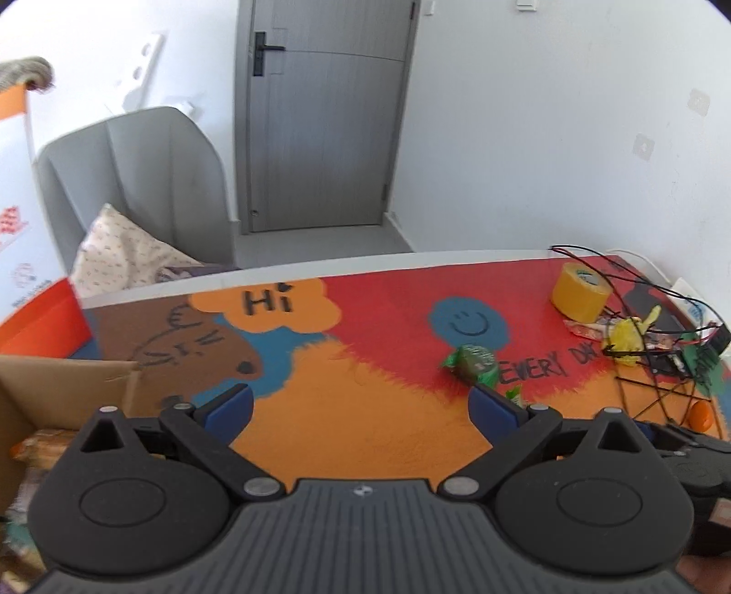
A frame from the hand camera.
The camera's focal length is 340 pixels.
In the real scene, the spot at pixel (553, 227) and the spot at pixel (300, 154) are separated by 50.9 inches, point to point.
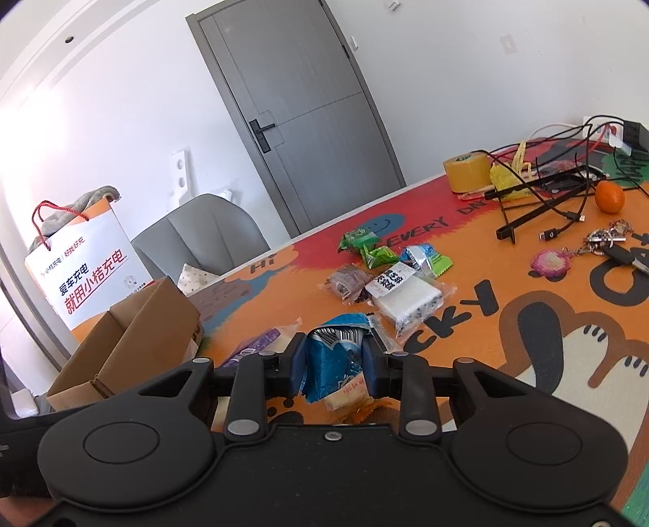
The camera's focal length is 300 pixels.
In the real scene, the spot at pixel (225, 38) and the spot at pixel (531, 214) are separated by 80.1 inches, point to point.
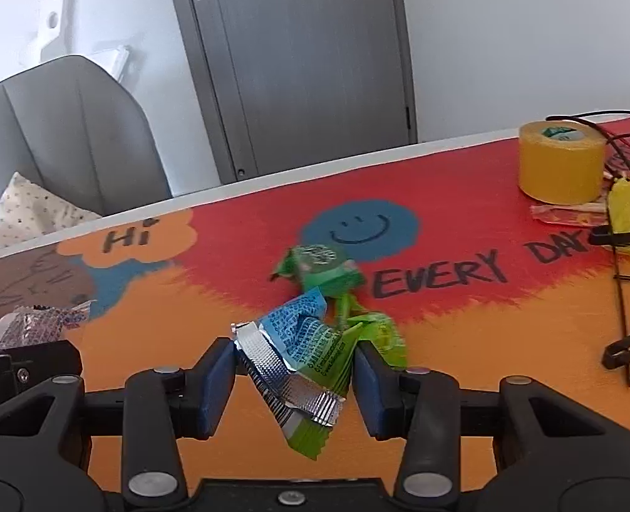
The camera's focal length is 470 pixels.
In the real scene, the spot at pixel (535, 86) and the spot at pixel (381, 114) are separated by 39.2 inches, point to point.
